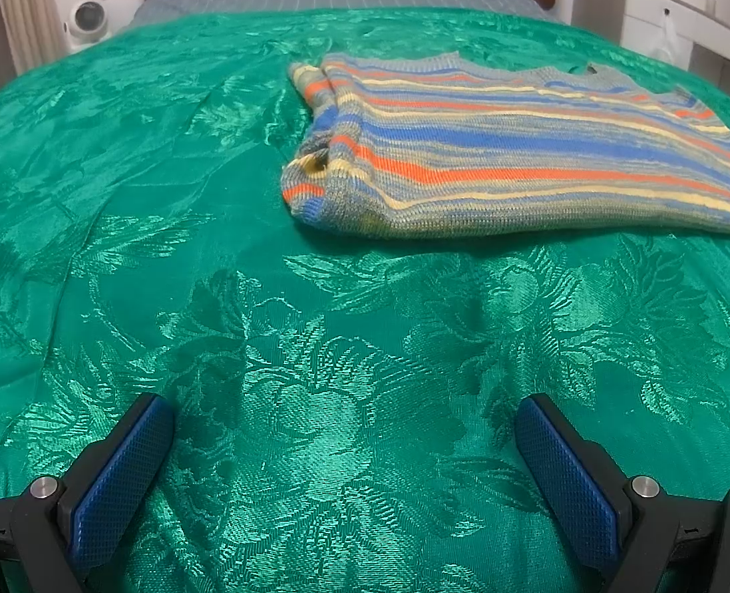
(1) distance camera point <358, 201>
Solution: The depth is 0.132 meters.
(2) Estimate depth: point <10, 165>.
Solution: 0.192 meters from the camera.
(3) Tell me the distance between point <18, 81> and point <74, 44>.
Solution: It's about 1.427 meters.
(4) Give me the range from the camera to point <253, 538>.
Solution: The depth is 0.077 meters.
